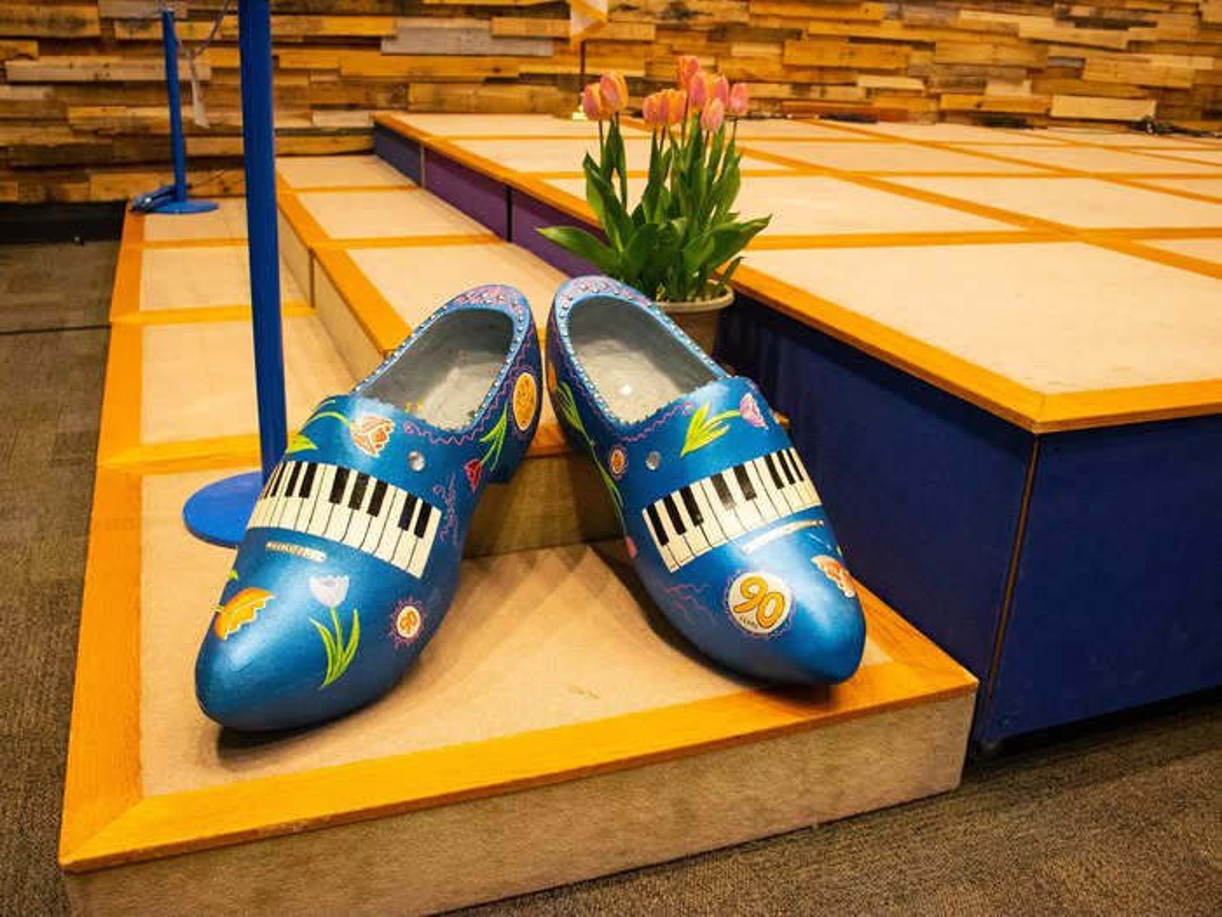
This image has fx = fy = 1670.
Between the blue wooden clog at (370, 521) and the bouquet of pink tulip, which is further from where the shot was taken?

bouquet of pink tulip

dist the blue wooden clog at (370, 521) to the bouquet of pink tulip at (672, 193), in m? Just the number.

1.19

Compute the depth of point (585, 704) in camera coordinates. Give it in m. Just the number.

2.72

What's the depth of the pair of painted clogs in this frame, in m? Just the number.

2.80

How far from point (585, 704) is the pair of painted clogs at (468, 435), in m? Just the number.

0.49

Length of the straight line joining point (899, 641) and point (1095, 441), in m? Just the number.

0.50

